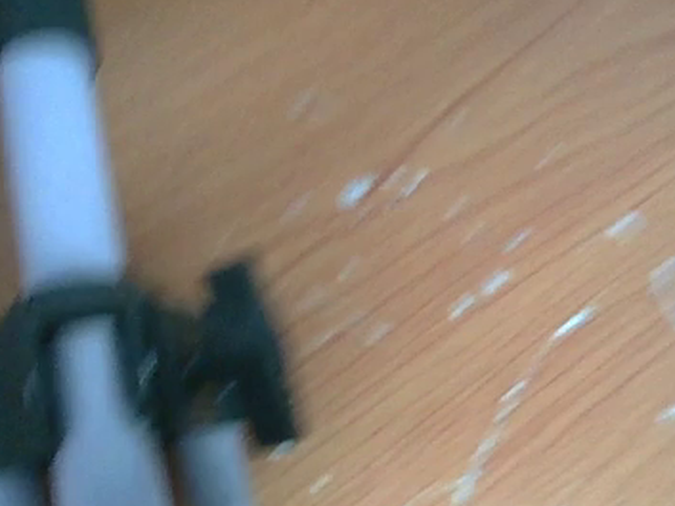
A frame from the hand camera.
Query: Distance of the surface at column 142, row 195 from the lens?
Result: ~17.9 cm
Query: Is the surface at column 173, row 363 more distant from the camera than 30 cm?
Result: nope
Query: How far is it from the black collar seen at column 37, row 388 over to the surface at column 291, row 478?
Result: ~6.3 cm
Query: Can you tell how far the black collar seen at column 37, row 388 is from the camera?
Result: ~12.9 cm
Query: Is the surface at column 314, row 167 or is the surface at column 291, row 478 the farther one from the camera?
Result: the surface at column 314, row 167
